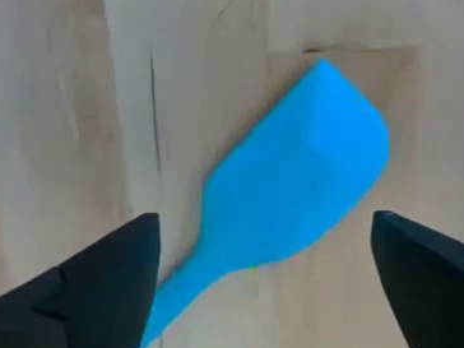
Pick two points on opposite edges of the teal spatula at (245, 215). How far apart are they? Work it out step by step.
Actual span ~ 3.5 cm
Opposite edges: (208, 179), (288, 256)
Apparent span = sqrt((288 - 208)**2 + (256 - 179)**2) = 111 px
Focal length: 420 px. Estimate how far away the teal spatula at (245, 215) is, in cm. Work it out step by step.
Depth = focal length * actual span / apparent span = 420 * 3.5 / 111 = 13.2 cm
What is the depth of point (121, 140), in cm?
12.7
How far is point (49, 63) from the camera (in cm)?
12.2
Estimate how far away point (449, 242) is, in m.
0.09
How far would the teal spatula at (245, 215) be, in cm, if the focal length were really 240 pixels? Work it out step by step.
Depth = focal length * actual span / apparent span = 240 * 3.5 / 111 = 7.6 cm
